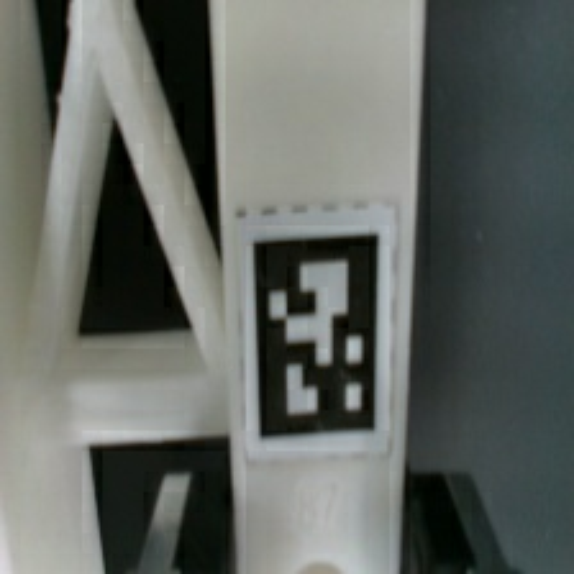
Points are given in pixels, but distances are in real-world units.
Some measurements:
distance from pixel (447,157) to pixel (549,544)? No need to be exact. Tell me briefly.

Roughly 8 cm in a straight line.

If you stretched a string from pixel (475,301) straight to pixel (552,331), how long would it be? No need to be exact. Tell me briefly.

Straight line: 2 cm.

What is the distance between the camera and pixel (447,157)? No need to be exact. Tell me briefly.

10 cm, roughly.

